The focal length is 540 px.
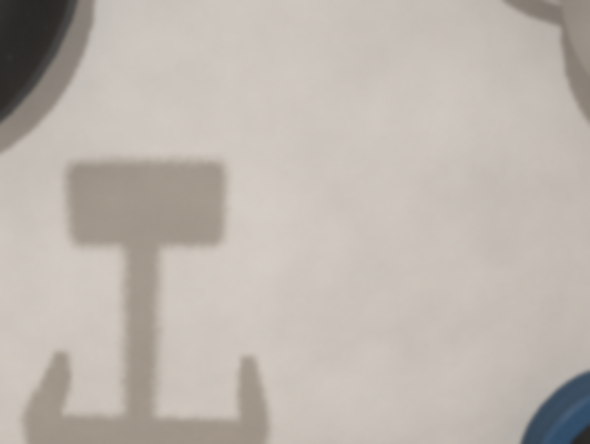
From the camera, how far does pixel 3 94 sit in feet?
0.544

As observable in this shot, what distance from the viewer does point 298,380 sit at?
25.8 cm

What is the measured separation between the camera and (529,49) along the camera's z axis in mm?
226

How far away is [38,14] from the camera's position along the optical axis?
170 millimetres

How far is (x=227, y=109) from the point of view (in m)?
0.212

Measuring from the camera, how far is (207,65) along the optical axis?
205mm

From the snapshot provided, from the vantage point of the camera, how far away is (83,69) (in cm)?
19.5
